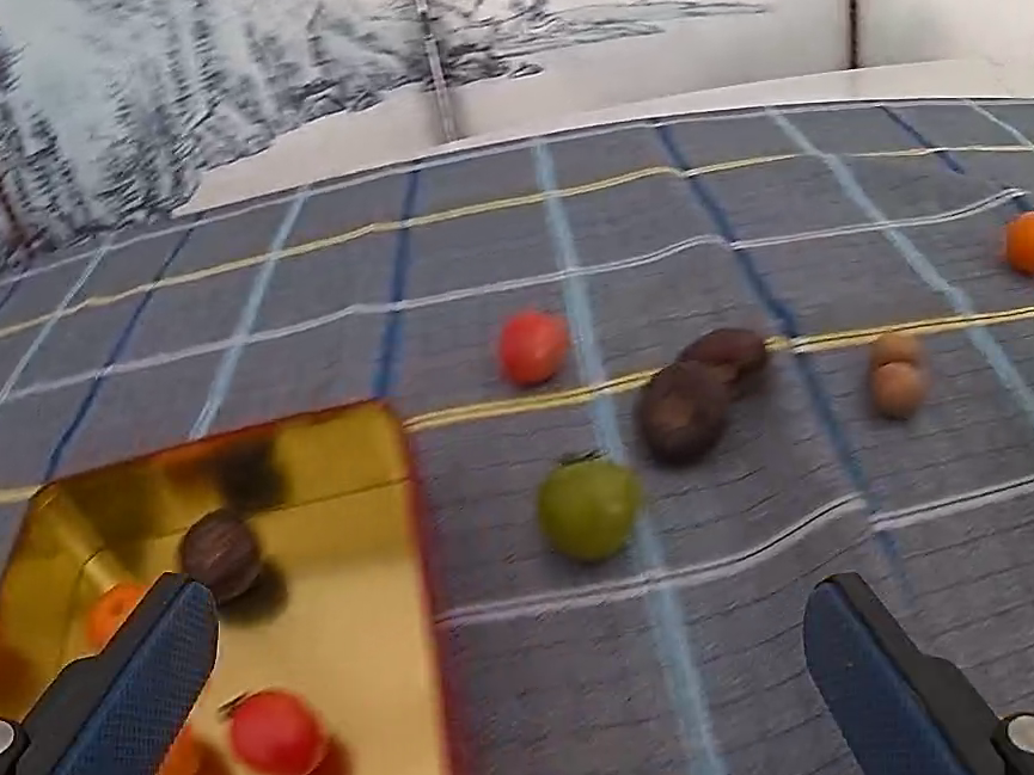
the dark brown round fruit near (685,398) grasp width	4.3 cm
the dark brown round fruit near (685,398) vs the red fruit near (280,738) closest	The red fruit
